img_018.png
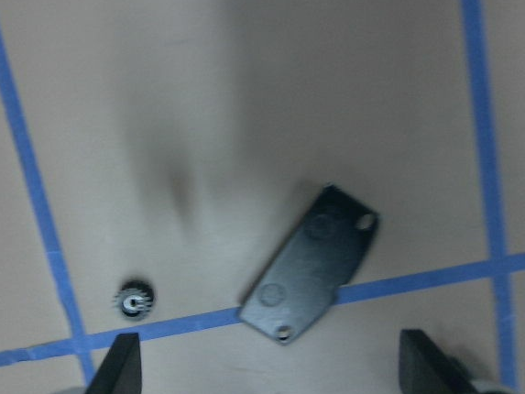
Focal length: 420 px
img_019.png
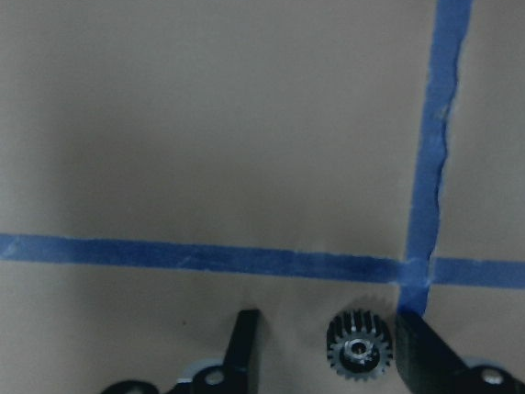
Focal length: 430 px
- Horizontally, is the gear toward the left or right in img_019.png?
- right
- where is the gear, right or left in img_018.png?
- left
